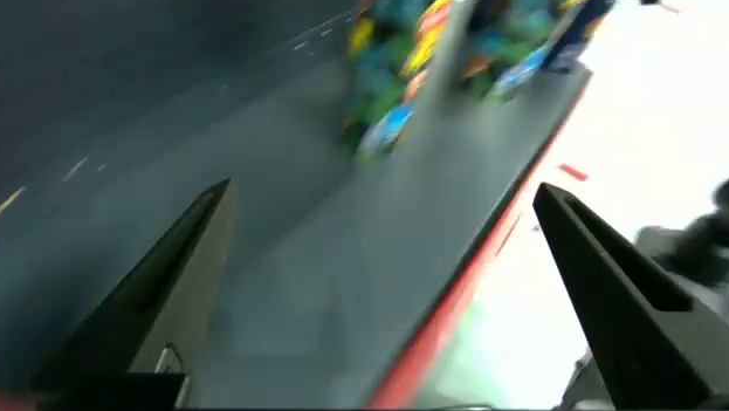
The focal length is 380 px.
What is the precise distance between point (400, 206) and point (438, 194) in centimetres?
4.4

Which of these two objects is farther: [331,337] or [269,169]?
[269,169]

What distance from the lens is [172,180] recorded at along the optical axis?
0.353m

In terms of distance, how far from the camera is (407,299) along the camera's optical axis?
31.3 cm

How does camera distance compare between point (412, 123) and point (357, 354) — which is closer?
point (357, 354)

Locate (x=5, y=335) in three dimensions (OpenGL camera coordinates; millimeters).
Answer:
(-243, -88, -254)

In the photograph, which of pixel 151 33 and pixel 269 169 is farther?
pixel 269 169

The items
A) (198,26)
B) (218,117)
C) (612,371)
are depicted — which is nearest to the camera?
(612,371)

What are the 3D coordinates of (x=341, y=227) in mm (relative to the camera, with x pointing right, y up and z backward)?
(-21, -21, -348)

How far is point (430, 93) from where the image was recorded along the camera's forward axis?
49.1 cm

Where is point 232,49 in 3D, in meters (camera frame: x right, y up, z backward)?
(-0.127, 0.149, -0.368)

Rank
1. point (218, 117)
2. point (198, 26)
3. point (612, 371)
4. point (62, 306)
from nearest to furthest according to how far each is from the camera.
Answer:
point (612, 371)
point (62, 306)
point (198, 26)
point (218, 117)

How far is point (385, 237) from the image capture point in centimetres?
34.9

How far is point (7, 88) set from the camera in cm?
23.8

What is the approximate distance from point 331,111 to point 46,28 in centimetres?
26.1

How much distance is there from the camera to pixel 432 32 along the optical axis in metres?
0.309

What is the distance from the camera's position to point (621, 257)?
0.095m

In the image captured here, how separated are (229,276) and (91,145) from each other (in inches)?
6.03

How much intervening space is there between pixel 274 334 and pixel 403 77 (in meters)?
0.235

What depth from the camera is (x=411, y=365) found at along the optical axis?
0.283m

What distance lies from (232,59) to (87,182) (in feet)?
0.562

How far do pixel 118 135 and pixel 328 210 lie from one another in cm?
18.8

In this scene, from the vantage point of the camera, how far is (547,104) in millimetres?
512
